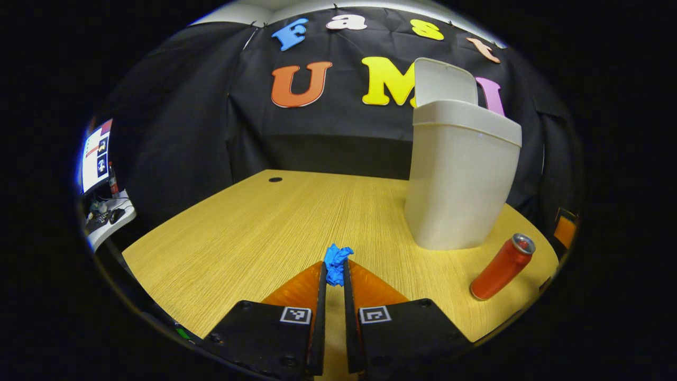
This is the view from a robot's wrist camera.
Prompt: Tell me the distance from the camera to the wooden tabletop near (254, 237). I need it in centimetres. Use a full sentence.
Response: The wooden tabletop near (254, 237) has a depth from the camera of 26.7 cm.

Prompt: Camera distance of the blue crumpled paper near (335, 260) in centimetres? Use a full sentence.
Response: The range from the camera to the blue crumpled paper near (335, 260) is 14.4 cm.

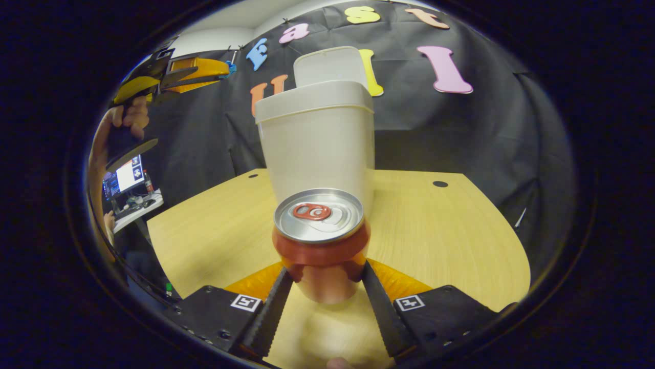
Prompt: Tell me the distance from the camera to the spot at pixel (211, 161). I need it in centimetres. Use a full sentence.
Response: The spot at pixel (211, 161) has a depth from the camera of 94.4 cm.

Prompt: Camera distance of the wooden desk near (450, 241) in centimetres? Use a full sentence.
Response: The range from the camera to the wooden desk near (450, 241) is 23.2 cm.

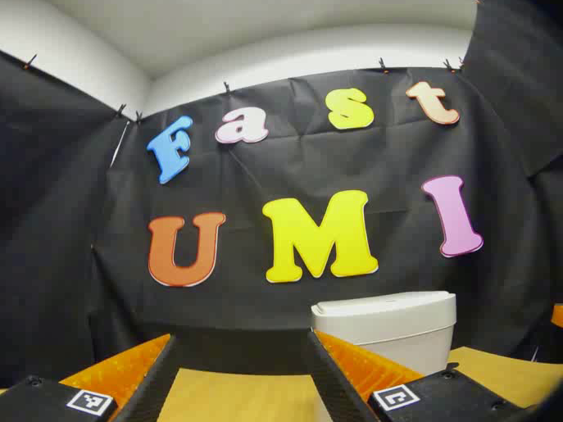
Prompt: Tell me the distance from the camera to the spot at pixel (212, 283). I need it in centimetres. Use a full sentence.
Response: The spot at pixel (212, 283) has a depth from the camera of 73.1 cm.

Prompt: Camera distance of the spot at pixel (265, 49) in centimetres? Use a full sentence.
Response: The range from the camera to the spot at pixel (265, 49) is 155.5 cm.

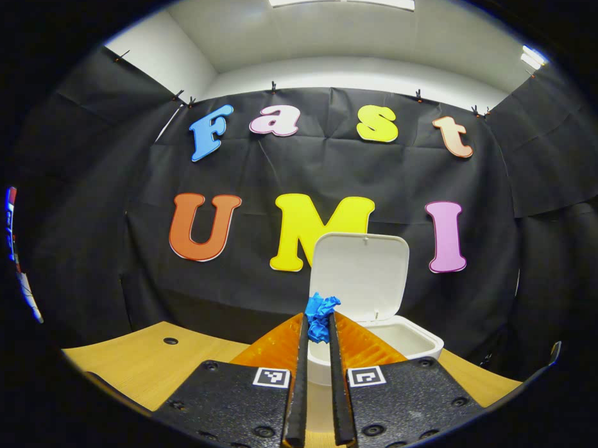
Prompt: Tell me the distance from the camera to the white wall near (355, 72). I need it in centimetres. Use a full sentence.
Response: The white wall near (355, 72) has a depth from the camera of 100.4 cm.

Prompt: Camera distance of the spot at pixel (317, 72) in centimetres? Use a full sentence.
Response: The range from the camera to the spot at pixel (317, 72) is 110.5 cm.

